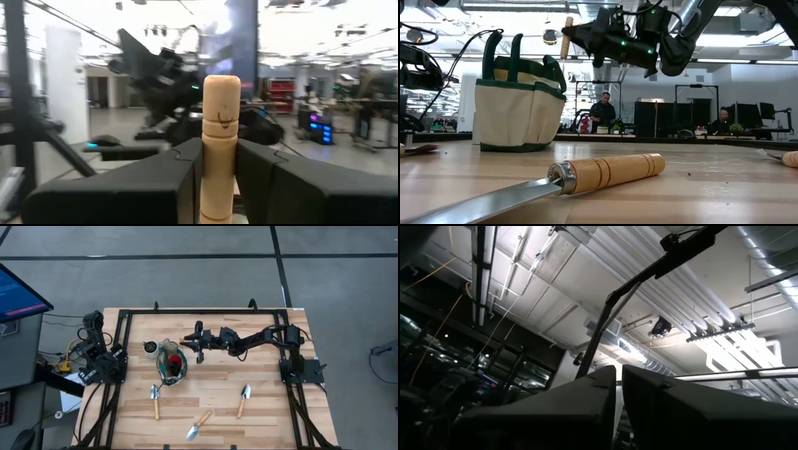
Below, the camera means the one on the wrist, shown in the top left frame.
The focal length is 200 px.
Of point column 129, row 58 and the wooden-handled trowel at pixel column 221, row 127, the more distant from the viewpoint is point column 129, row 58.
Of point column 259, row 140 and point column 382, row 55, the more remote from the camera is point column 382, row 55.
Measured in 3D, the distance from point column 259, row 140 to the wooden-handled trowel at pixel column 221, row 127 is 457 millimetres.
